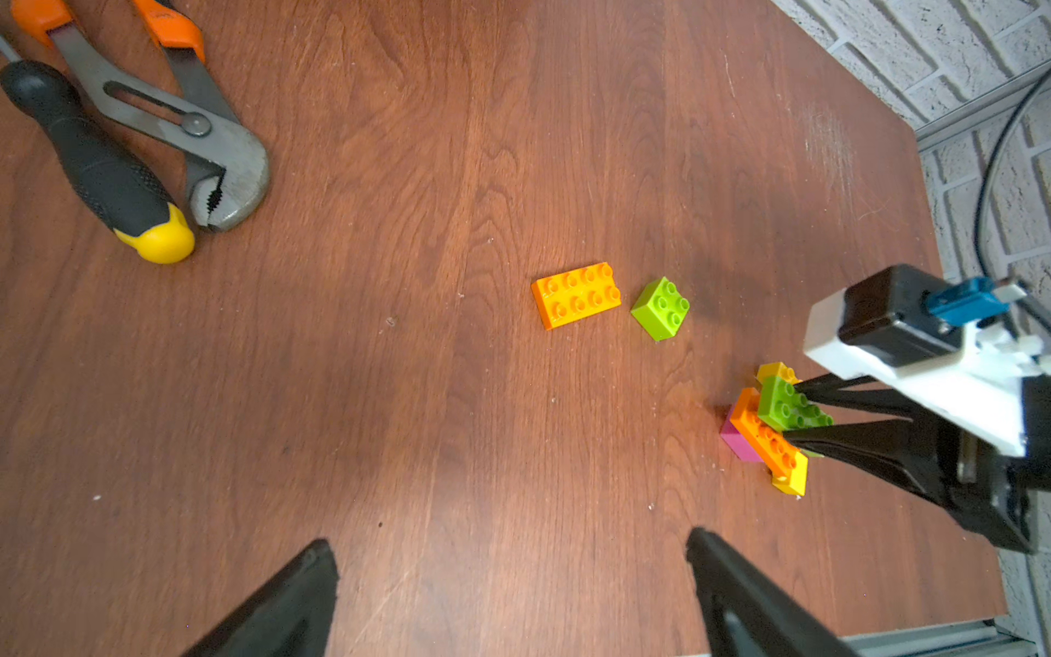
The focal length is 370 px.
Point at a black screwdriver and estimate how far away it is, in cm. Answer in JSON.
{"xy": [97, 166], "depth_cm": 15.1}
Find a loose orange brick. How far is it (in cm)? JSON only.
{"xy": [576, 294], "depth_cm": 26.1}
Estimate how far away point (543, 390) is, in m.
0.243
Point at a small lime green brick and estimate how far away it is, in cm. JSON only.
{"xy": [659, 307], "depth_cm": 27.4}
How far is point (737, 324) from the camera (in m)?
0.331
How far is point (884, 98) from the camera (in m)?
0.620
